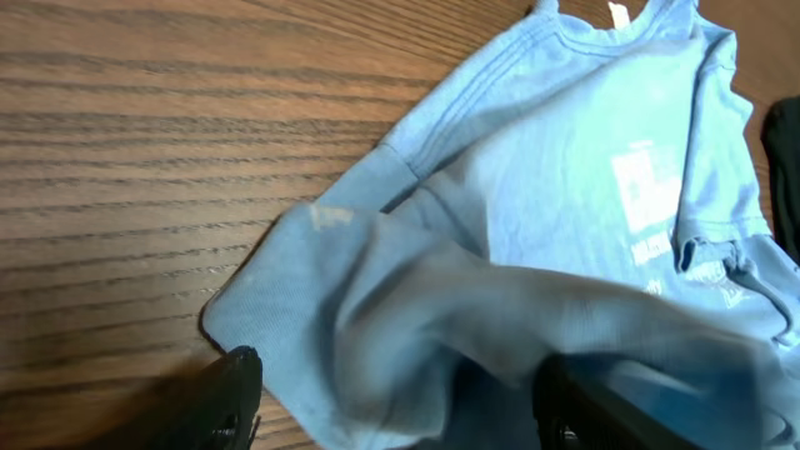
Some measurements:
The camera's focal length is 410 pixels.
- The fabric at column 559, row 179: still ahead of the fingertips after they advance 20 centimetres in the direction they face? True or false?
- false
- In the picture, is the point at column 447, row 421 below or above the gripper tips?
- below
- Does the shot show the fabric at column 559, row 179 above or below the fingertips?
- above
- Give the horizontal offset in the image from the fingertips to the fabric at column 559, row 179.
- 8.7 centimetres to the right
